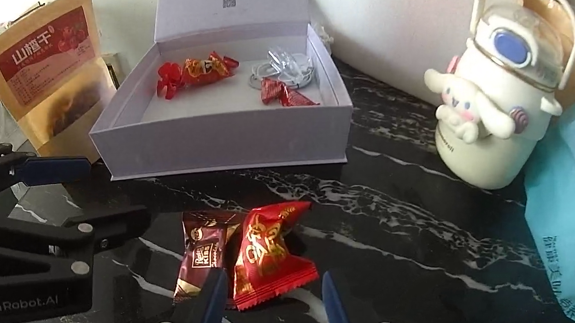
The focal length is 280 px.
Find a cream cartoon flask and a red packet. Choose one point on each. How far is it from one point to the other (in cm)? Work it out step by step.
Cream cartoon flask: at (499, 107), depth ≈ 14.5 cm
Red packet: at (266, 271), depth ≈ 16.2 cm
Gap in the image plane ≈ 19.6 cm
Depth gap = 16.2 - 14.5 = 1.7 cm
Distance = √(gap in the image plane² + depth gap²) = √(19.6² + 1.7²) = 19.7 cm
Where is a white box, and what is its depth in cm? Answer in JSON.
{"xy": [271, 1], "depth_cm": 32.4}
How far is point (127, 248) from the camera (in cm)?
20.0
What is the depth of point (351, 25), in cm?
31.3
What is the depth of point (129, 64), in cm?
77.9
